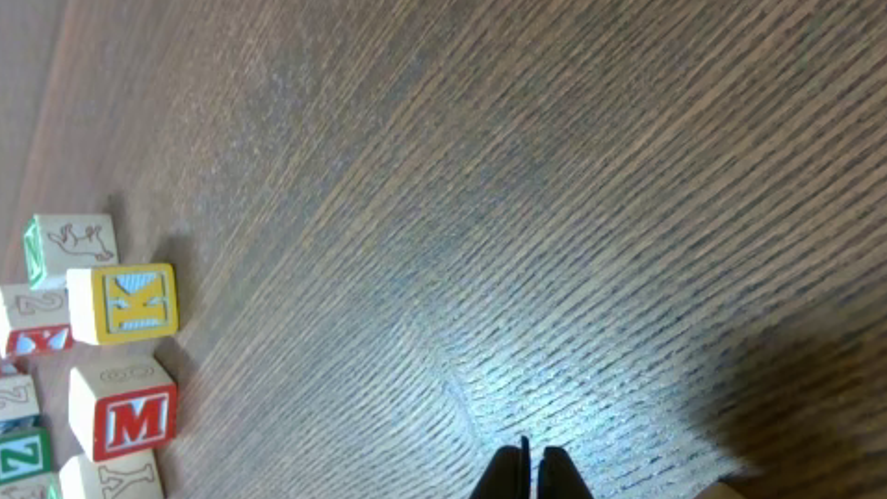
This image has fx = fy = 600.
Input: Sorting by position in the frame with the lowest in the image listed first, which of the plain pale block at pixel (67, 238) or the green block at pixel (17, 451) comes first?
Output: The green block.
Input: For a narrow frame that holds only half the photo, left or right, which half should go in so the red-lettered block at pixel (121, 388) is excluded?
Output: Right.
